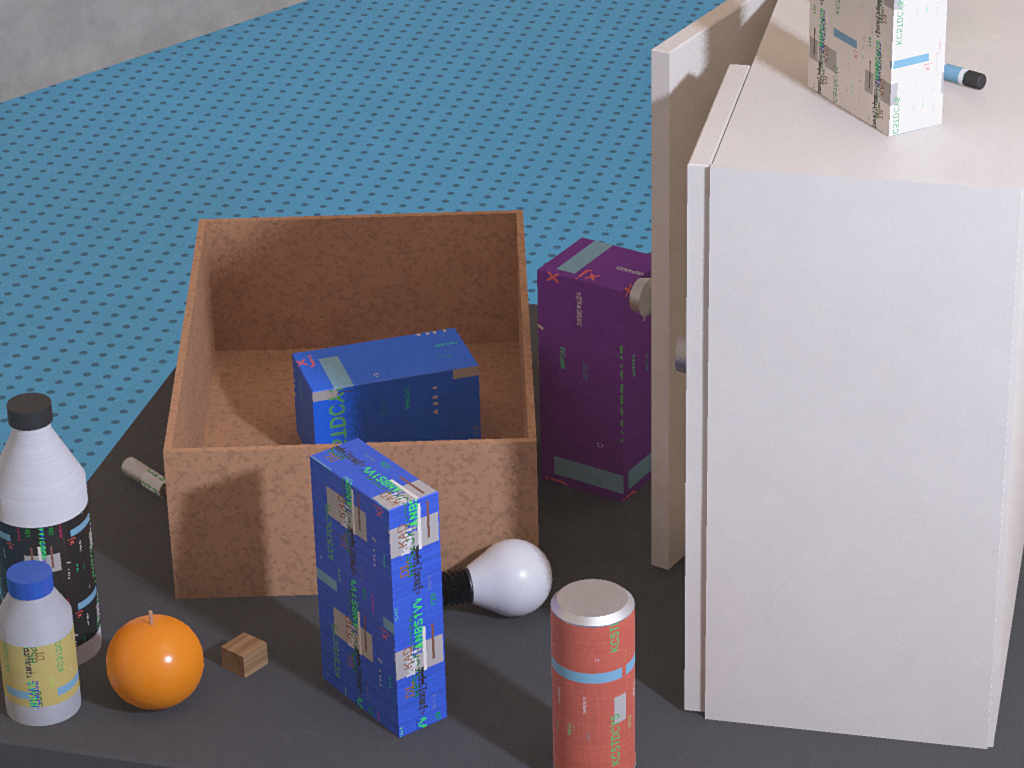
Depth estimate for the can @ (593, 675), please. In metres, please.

1.97 meters.

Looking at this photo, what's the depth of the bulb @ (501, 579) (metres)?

2.17 meters.

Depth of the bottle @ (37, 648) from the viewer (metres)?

2.07 meters.

